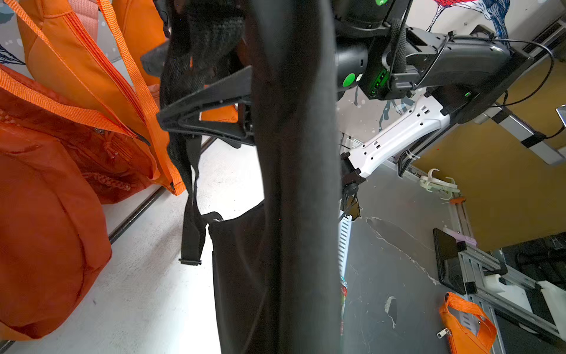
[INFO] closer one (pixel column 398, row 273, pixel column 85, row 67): pixel column 85, row 67
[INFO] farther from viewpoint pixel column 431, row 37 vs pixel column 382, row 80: pixel column 431, row 37
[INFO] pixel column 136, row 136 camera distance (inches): 11.9
